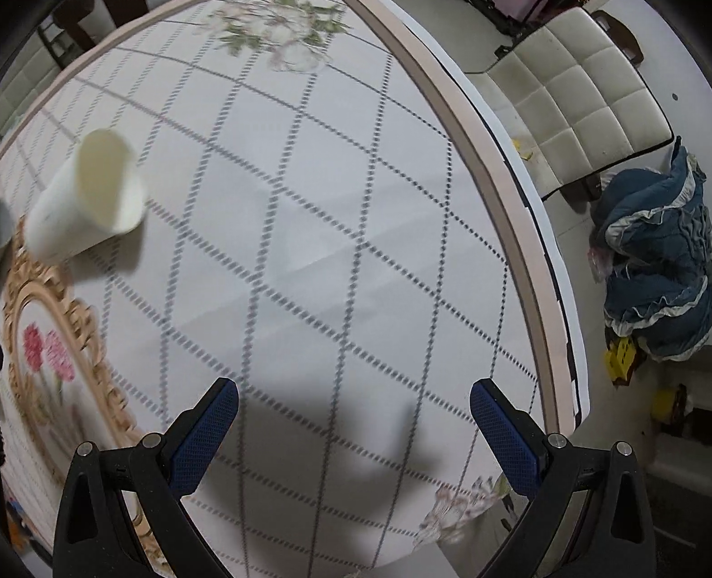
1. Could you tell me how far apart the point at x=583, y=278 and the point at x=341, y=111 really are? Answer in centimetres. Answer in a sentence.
The distance is about 155.1 cm.
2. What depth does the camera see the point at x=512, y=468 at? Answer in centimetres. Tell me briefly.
Somewhere near 6.5 cm.
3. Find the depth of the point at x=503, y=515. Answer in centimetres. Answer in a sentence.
I'd estimate 18.5 cm.
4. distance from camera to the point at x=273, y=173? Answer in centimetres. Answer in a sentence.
I'd estimate 16.3 cm.
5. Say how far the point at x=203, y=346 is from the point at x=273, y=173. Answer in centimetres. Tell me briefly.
Looks like 11.7 cm.
